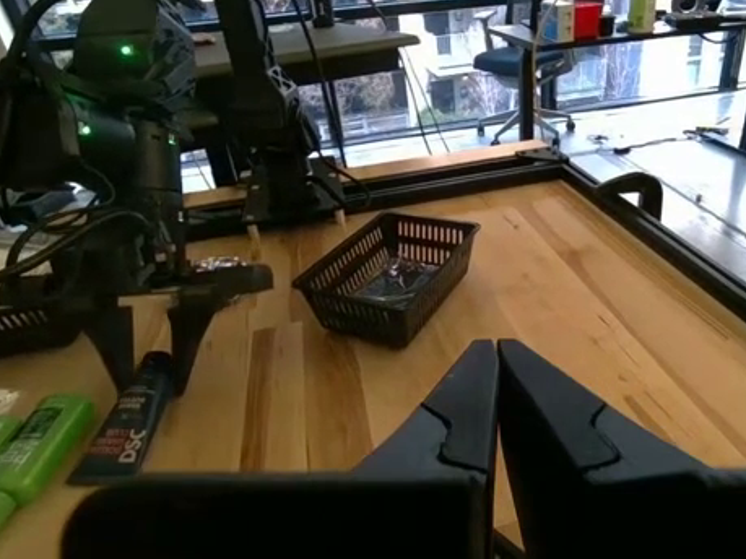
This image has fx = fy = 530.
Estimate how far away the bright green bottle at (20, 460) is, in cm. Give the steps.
Real size ~ 3.7 cm
Edge pixels: (5, 447), (47, 484)
Size in the image = sqrt((47 - 5)**2 + (484 - 447)**2) = 56 px
Distance from the camera = focal length * real size / size in the image = 530 * 3.7 / 56 = 35.0 cm
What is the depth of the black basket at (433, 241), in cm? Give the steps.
Real size ~ 16.8 cm
Edge pixels: (328, 328), (466, 223)
Size in the image = sqrt((466 - 328)**2 + (328 - 223)**2) = 173 px
Distance from the camera = focal length * real size / size in the image = 530 * 16.8 / 173 = 51.5 cm
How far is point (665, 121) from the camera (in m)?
3.589
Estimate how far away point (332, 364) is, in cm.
42.7
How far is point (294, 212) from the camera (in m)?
0.657
